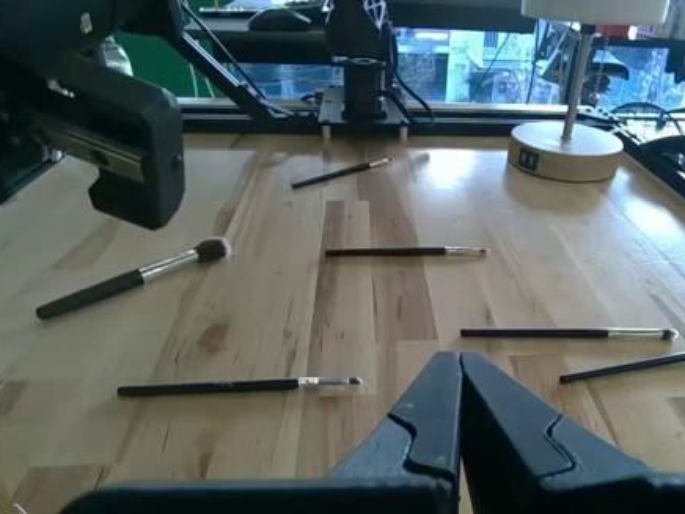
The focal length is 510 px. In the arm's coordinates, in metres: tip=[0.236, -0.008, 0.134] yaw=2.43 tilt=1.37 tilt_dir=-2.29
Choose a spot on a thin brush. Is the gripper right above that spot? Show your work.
Thin brush: pixel (161, 390)
Where the gripper would land: below the picture
Error right in the picture ≈ -0.159 m
Error up in the picture ≈ 0.137 m
Picture right, in the arm's axes = (cos(yaw), sin(yaw)) = (cos(2.43), sin(2.43)) = (-0.757, 0.653)
Picture up, in the arm's axes = (-sin(yaw), cos(yaw)) = (-0.653, -0.757)
Move = error right · picture right + error up · picture up = -0.159 · (-0.757, 0.653) + 0.137 · (-0.653, -0.757) = (0.031, -0.208) m
Goal = tip + move = (0.236, -0.008) + (0.031, -0.208) = (0.267, -0.216) m
Length of the move = √(0.031² + (-0.208)²) = 0.210 m
Lined up (within 0.02 m)? 0.210 ≥ 0.02, so no
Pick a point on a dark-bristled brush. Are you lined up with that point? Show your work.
Dark-bristled brush: pixel (212, 249)
Where the gripper would land: below the picture
Error right in the picture ≈ -0.177 m
Error up in the picture ≈ 0.287 m
Picture right, in the arm's axes = (cos(yaw), sin(yaw)) = (cos(2.43), sin(2.43)) = (-0.757, 0.653)
Picture up, in the arm's axes = (-sin(yaw), cos(yaw)) = (-0.653, -0.757)
Move = error right · picture right + error up · picture up = -0.177 · (-0.757, 0.653) + 0.287 · (-0.653, -0.757) = (-0.053, -0.333) m
Goal = tip + move = (0.236, -0.008) + (-0.053, -0.333) = (0.183, -0.341) m
Length of the move = √((-0.053)² + (-0.333)²) = 0.337 m
Lined up (within 0.02 m)? 0.337 ≥ 0.02, so no
